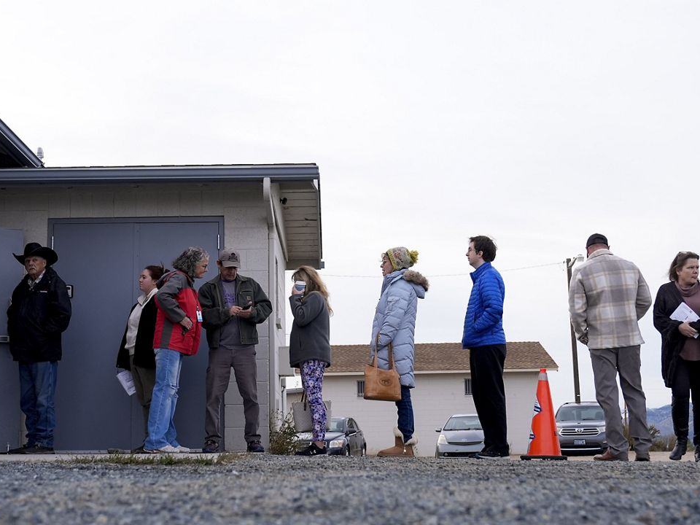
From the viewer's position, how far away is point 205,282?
855 centimetres

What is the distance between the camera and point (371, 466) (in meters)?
5.95

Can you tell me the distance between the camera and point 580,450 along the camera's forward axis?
21.3 meters

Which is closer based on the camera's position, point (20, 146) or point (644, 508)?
point (644, 508)

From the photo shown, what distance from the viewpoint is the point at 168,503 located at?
11.5 feet

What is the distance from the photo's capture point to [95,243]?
31.4 feet

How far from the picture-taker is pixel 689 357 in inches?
295

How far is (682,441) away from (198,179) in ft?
16.6

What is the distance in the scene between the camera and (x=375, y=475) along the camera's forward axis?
4.82 m

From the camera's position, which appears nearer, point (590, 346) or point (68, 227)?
point (590, 346)

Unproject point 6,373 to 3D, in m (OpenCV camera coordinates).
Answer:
(-3.33, 1.08, 9.03)

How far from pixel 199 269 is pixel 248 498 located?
4.54m

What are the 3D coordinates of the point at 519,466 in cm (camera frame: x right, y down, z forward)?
(105, 126, 585)

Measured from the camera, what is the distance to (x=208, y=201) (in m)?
9.71

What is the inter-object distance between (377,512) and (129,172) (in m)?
6.62

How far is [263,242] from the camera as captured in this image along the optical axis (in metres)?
9.63

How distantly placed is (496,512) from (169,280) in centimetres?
494

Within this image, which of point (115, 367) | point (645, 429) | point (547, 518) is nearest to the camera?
point (547, 518)

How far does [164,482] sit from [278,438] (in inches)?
179

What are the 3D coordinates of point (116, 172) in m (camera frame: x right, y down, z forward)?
(-2.31, -0.89, 9.26)

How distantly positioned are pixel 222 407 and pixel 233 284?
139 centimetres

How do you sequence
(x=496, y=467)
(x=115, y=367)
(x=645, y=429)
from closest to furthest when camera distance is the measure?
(x=496, y=467) → (x=645, y=429) → (x=115, y=367)
